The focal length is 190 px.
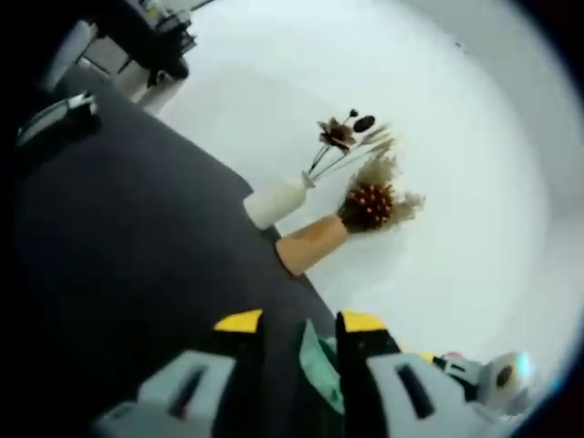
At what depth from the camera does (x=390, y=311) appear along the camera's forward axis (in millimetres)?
499

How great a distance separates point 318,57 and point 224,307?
2.664 ft

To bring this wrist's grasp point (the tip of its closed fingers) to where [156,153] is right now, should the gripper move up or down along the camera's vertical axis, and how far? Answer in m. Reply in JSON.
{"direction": "up", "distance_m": 0.120}

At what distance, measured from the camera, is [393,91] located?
510 millimetres

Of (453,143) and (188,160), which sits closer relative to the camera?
(188,160)

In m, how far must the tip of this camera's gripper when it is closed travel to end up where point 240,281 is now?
0.09

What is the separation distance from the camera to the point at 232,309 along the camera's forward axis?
0.461 feet

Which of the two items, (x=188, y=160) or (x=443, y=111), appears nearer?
(x=188, y=160)

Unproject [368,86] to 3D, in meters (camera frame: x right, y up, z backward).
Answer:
(0.232, 0.473, -0.517)

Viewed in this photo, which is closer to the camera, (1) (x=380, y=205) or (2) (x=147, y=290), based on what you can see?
(2) (x=147, y=290)

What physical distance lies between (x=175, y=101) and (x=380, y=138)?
825 mm

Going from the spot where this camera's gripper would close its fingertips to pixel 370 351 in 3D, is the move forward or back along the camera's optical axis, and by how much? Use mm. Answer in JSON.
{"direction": "back", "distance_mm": 68}

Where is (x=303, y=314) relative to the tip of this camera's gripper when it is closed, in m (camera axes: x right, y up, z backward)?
(0.006, -0.102, -0.169)

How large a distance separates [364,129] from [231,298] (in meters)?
0.35

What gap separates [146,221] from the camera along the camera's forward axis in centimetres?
10.0

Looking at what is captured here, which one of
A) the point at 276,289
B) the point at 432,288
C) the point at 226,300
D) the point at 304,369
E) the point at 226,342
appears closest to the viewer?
the point at 226,342

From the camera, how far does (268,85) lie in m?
0.54

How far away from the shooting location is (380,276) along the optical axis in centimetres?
50.5

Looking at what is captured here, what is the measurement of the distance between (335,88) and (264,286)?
0.63 meters

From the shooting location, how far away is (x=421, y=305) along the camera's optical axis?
49.1 centimetres

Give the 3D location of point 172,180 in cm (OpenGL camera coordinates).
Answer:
(-13.0, 4.2, -15.7)

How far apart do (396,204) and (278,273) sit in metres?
0.32

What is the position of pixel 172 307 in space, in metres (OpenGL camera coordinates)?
(-0.075, -0.050, -0.084)

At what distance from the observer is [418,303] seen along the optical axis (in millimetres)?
492

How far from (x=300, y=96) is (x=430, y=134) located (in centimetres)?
45.9

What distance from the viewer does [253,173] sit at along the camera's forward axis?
54.1 cm

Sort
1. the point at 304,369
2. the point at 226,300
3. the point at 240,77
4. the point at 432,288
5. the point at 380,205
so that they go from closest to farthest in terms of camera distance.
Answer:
the point at 226,300, the point at 304,369, the point at 380,205, the point at 432,288, the point at 240,77
